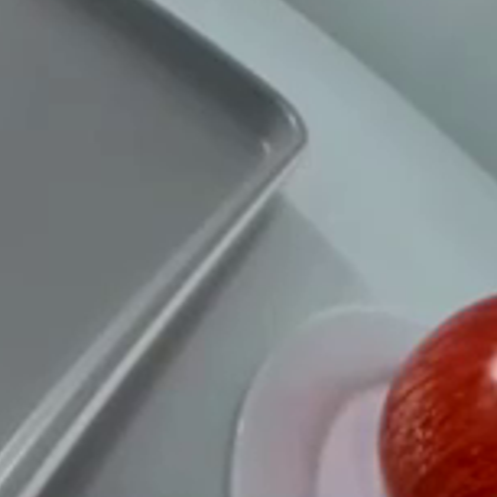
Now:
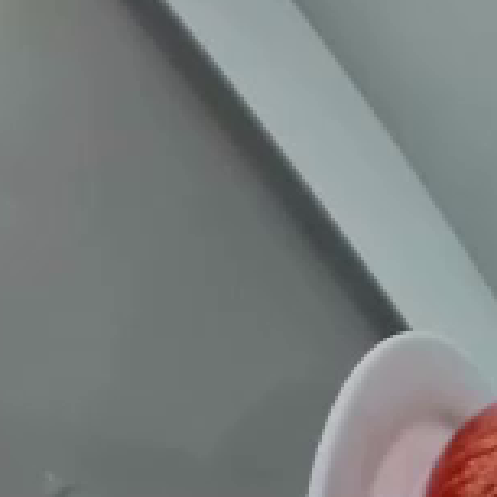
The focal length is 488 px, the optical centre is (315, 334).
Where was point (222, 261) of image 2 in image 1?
out of view
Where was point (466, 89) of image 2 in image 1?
out of view
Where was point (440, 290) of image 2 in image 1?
[365, 119]
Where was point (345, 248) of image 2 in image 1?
[143, 4]
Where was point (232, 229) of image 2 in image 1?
out of view
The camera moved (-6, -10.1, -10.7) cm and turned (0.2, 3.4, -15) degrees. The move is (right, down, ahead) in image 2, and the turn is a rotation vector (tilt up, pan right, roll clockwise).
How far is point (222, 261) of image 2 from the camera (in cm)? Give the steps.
Match in image 1: out of view, so can't triangulate
Depth ≈ 22.8 cm
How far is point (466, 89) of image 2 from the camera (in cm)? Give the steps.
Match in image 1: out of view, so can't triangulate
Depth ≈ 54.3 cm
